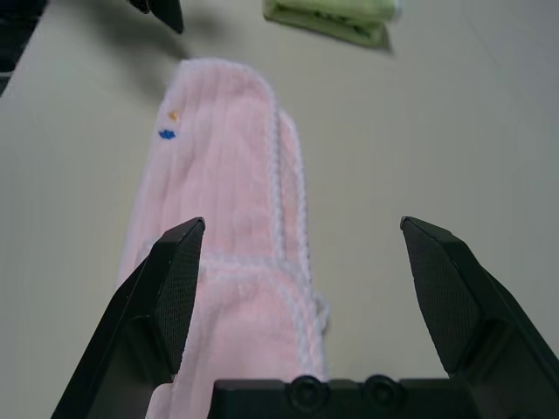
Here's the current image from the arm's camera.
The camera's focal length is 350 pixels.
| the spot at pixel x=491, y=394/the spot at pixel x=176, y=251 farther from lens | The spot at pixel x=176, y=251 |
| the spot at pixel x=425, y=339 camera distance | 9.2 inches |
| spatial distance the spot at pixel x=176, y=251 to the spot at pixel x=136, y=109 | 9.4 inches |
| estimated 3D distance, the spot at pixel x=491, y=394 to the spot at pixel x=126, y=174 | 10.0 inches |
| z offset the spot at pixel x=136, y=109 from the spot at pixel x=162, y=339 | 8.4 inches |
